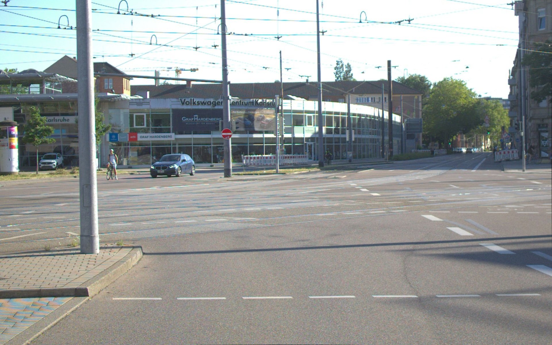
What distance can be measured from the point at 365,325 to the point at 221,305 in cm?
173

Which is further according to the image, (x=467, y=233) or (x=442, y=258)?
(x=467, y=233)

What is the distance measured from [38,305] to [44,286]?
787 mm

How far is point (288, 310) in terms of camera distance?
977cm

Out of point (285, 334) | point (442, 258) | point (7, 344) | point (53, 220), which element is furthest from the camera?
point (53, 220)

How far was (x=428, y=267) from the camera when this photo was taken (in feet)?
44.9

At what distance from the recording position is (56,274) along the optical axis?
449 inches

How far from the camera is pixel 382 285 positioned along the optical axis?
38.6ft

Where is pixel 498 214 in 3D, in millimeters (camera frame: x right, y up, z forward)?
(5205, -1056, 22892)

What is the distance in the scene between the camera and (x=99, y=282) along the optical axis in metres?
10.8

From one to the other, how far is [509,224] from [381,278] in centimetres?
872

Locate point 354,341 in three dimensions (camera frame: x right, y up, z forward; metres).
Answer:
(0.67, -1.43, 8.21)

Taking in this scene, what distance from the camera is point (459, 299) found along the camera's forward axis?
1070 centimetres

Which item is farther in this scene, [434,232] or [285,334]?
[434,232]

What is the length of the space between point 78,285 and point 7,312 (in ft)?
4.33

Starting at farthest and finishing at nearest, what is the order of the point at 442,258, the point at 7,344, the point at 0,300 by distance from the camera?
the point at 442,258
the point at 0,300
the point at 7,344

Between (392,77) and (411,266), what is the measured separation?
154 ft

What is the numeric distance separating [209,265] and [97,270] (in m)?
2.10

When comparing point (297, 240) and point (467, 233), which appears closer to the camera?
point (297, 240)

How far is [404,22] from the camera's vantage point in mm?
31281

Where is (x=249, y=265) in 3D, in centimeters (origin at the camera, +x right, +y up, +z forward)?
(-35, -132, 1359)

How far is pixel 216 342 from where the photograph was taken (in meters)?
8.07

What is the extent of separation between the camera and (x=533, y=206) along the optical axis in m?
25.5
